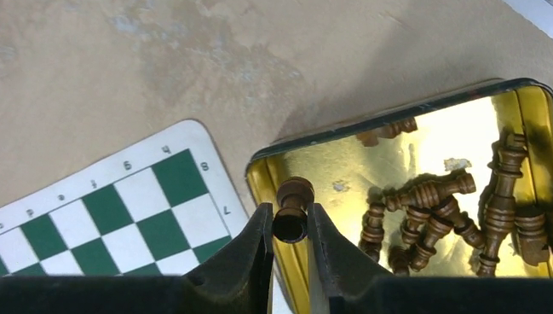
- How far from the camera would you say pixel (548, 231) is?
- 22.4 centimeters.
- distance from camera to pixel (89, 118)?
- 29.8 centimeters.
- Which is further into the scene, pixel (506, 173) or pixel (128, 16)?
- Pixel (128, 16).
- How much larger is the depth of pixel (90, 88) than that of pixel (430, 14)?
- 6.3 centimeters.
- What's the camera's distance to pixel (502, 27)?
- 22.1 centimeters.
- Length of the straight line joining pixel (90, 88) and pixel (89, 118)?
- 2.3 centimeters.
